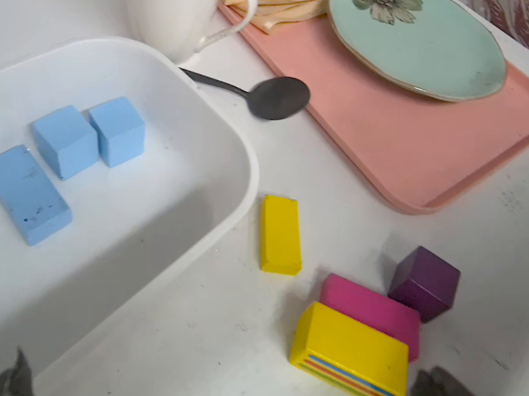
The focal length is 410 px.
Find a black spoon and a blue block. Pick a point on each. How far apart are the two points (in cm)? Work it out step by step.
Black spoon: pixel (278, 98), depth ≈ 34.9 cm
Blue block: pixel (19, 182), depth ≈ 25.9 cm
Difference across the image ≈ 18.7 cm
Depth difference = 34.9 − 25.9 = 9.0 cm
Total distance = √(difference across the image² + depth difference²) = √(18.7² + 9.0²) = 20.8 cm
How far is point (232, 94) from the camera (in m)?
0.369
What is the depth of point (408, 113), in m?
0.393
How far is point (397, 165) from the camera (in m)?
0.350
